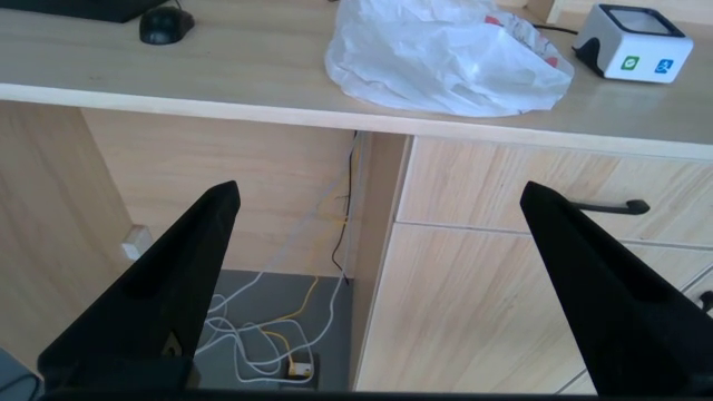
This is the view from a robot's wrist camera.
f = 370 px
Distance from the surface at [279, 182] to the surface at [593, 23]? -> Approx. 80.2 centimetres.
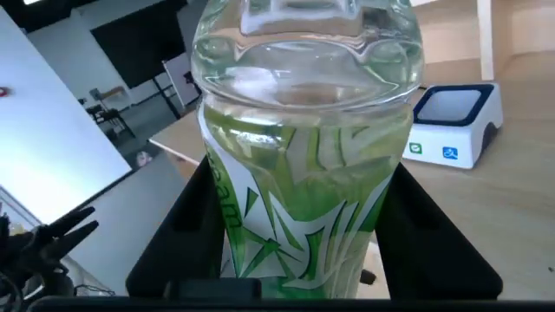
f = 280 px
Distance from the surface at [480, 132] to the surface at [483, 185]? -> Approx. 6.3 centimetres.
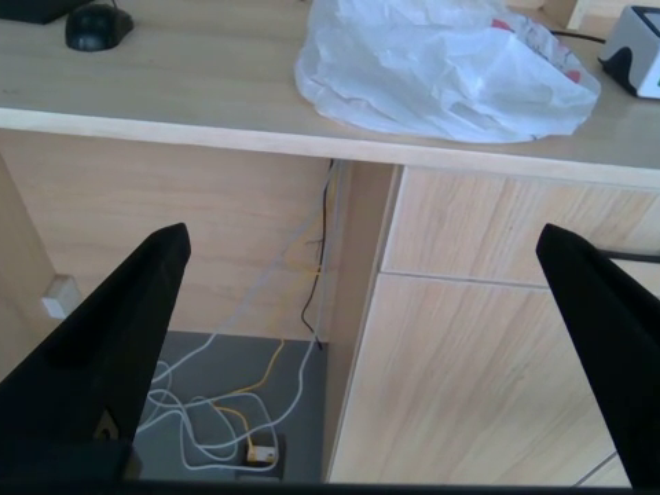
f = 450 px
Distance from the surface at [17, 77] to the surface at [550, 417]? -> Approx. 77.3 centimetres.
